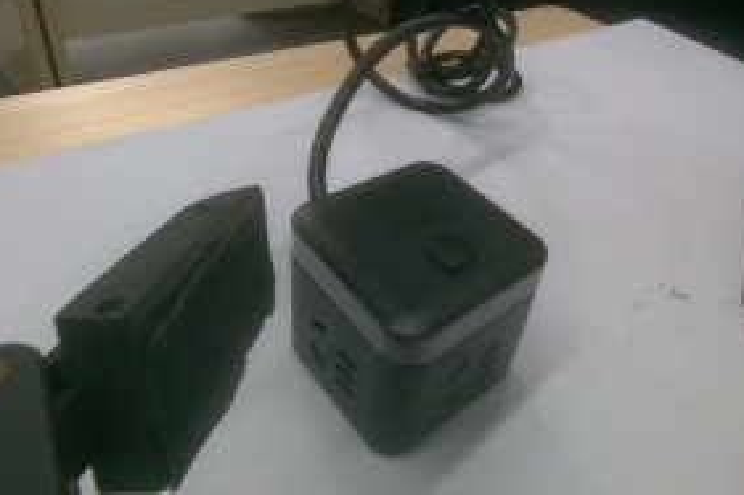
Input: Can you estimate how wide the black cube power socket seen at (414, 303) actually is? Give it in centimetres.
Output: 8.0 cm
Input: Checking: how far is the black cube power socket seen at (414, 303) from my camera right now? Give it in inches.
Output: 5.8 in
